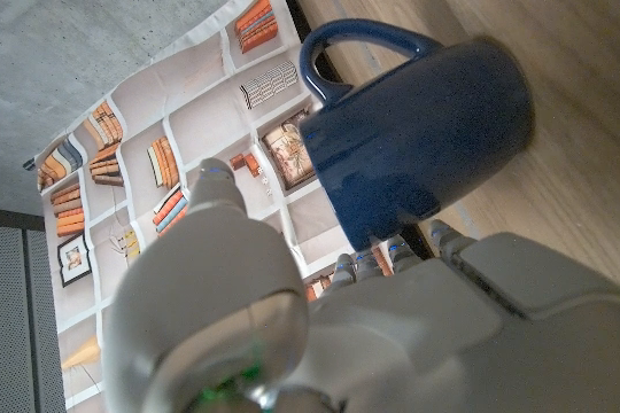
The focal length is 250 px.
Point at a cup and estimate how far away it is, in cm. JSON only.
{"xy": [416, 126], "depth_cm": 11.3}
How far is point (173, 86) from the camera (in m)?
0.692
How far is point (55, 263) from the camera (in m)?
0.654
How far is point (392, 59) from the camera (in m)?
0.252
